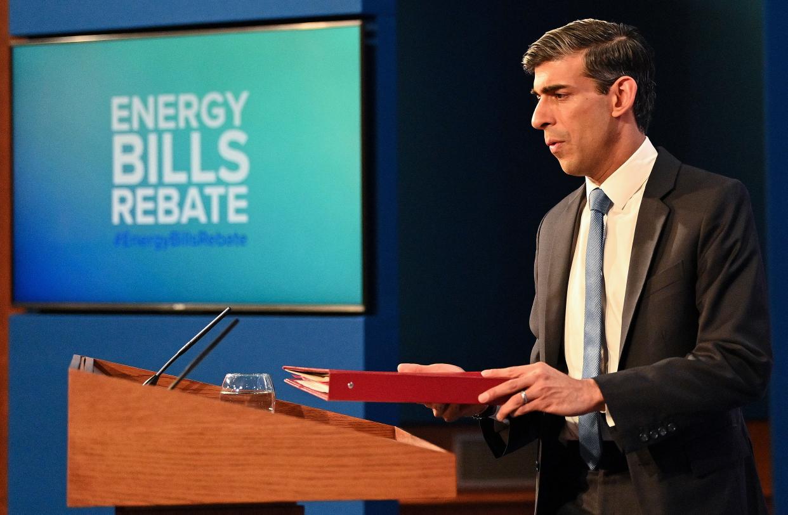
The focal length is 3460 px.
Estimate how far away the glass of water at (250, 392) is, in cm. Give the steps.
Edges: (221, 383), (275, 395)
Real size across the view ≈ 8.5 cm
Size in the image = √((275 − 221)² + (395 − 383)²) = 55 px
Depth = focal length × real size / size in the image = 3460 × 8.5 / 55 = 534.7 cm
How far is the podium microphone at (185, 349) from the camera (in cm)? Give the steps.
Edges: (147, 385), (231, 307)
Real size across the view ≈ 17.7 cm
Size in the image = √((231 − 147)² + (385 − 307)²) = 115 px
Depth = focal length × real size / size in the image = 3460 × 17.7 / 115 = 532.5 cm
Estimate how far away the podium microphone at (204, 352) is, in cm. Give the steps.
Edges: (168, 389), (238, 319)
Real size across the view ≈ 15.1 cm
Size in the image = √((238 − 168)² + (389 − 319)²) = 99 px
Depth = focal length × real size / size in the image = 3460 × 15.1 / 99 = 527.7 cm
